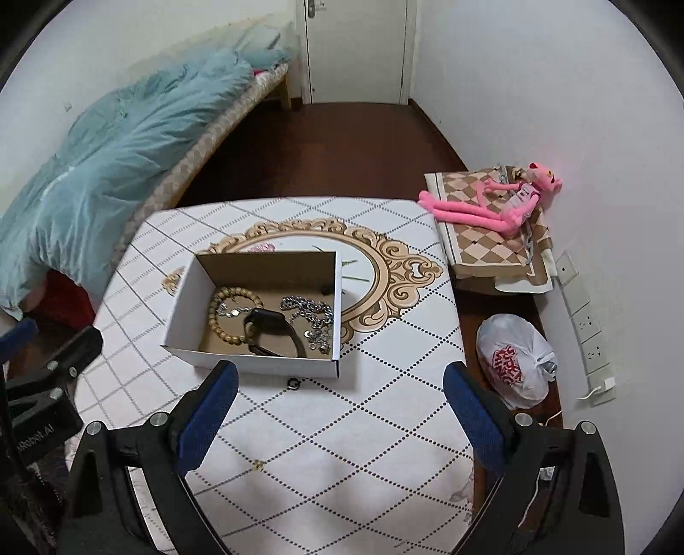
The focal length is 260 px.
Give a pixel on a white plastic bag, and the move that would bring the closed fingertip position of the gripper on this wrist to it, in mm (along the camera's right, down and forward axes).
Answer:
(515,360), offset (420, 133, 386)

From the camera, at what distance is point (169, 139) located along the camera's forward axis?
1.603 feet

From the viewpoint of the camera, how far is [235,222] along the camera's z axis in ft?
1.339

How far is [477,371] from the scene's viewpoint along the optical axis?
0.688 meters

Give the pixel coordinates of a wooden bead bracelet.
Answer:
(222, 316)

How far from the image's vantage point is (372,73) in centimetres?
164.0

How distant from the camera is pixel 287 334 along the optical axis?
0.299m

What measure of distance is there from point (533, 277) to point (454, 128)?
1065mm

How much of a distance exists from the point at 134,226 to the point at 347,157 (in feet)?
3.864

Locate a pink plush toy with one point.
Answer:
[508,223]

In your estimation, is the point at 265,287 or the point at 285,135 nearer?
the point at 265,287

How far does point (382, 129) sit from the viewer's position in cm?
155.8

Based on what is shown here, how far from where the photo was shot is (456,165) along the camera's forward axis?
124.9 cm

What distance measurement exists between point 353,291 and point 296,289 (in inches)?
2.84

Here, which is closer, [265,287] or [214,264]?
[214,264]

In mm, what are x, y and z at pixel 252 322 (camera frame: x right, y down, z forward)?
(-104, 38, 298)

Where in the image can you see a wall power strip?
(586, 316)

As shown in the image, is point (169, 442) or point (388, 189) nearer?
point (169, 442)

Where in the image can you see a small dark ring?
(293, 383)

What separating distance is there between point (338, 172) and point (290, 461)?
4.174 ft

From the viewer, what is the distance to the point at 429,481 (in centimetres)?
20.7

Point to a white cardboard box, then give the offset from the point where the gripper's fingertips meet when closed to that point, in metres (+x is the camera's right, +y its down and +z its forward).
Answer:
(184,316), offset (-0.176, -0.008, 0.129)

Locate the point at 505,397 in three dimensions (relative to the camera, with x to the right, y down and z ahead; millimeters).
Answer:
(466, 301, 590)
